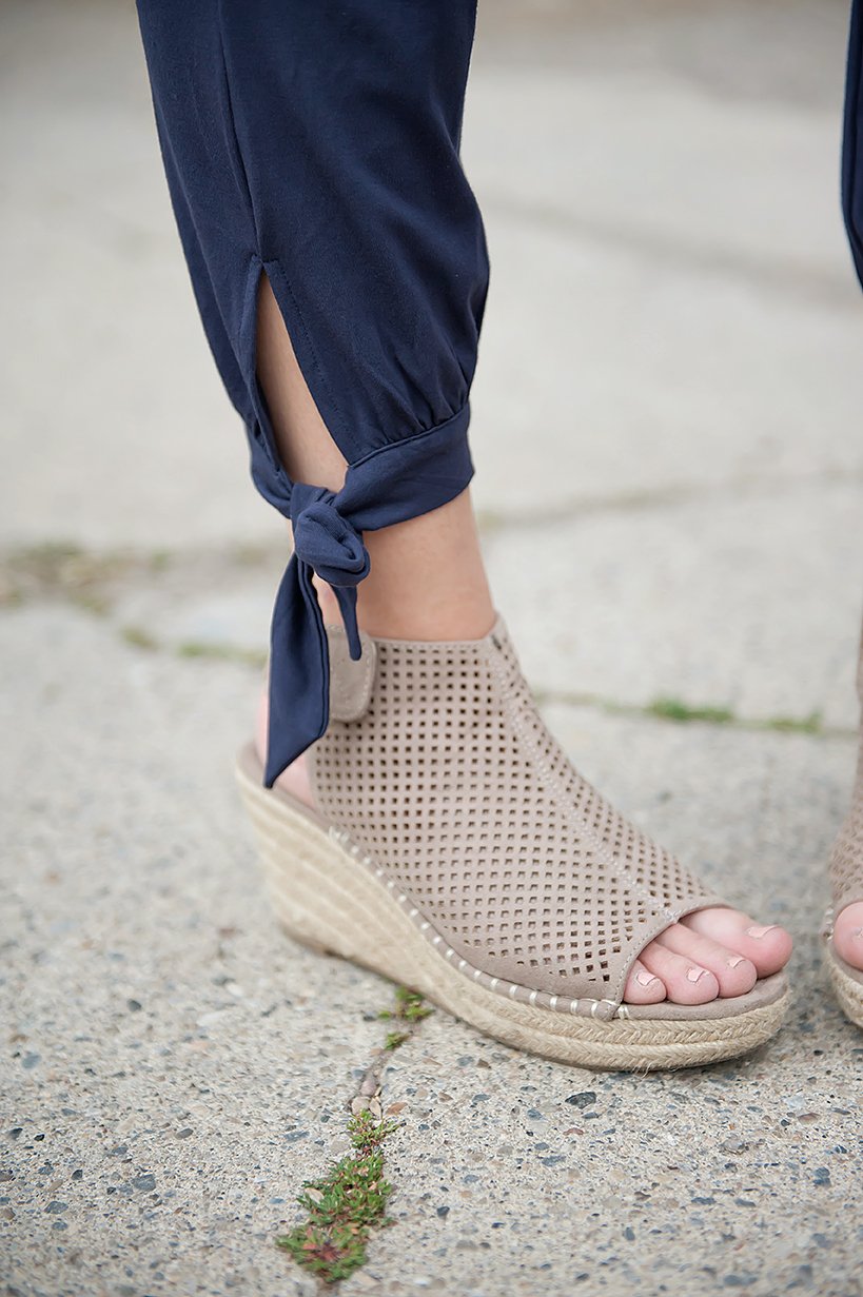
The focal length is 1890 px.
Estimate how far from the lens the braided rope sole located at [419, 964] is.

roughly 717 mm

What distance separates the fabric knot at ankle from the camera?

roughly 701 mm

Please tell me the depth of the jute espadrille wedge located at [483, 864] as seen from the camera.

roughly 702 mm

If I'm looking through this camera, how far away is the spot at [411, 805]?

roughly 712 mm

what depth is the spot at [414, 998] at

roughly 731 mm

How far does the spot at [509, 766] lie from the point of view of this shot?

roughly 710 mm

